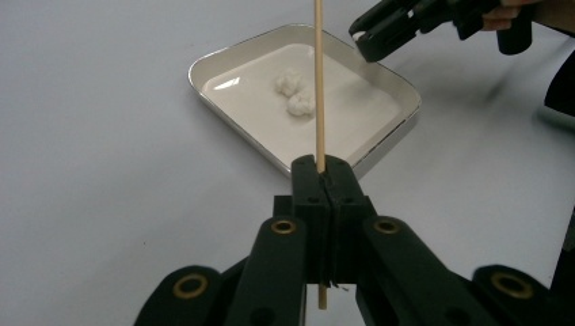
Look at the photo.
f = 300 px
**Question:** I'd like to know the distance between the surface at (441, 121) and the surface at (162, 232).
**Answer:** Approximately 23.9 cm.

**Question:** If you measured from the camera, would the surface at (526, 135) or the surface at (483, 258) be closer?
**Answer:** The surface at (483, 258).

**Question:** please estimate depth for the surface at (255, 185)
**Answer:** Approximately 19.3 cm.

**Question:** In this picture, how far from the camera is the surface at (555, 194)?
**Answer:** Approximately 22.2 cm.

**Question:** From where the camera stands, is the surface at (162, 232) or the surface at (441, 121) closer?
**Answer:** The surface at (162, 232).

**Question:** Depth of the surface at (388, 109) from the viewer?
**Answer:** Approximately 25.6 cm.

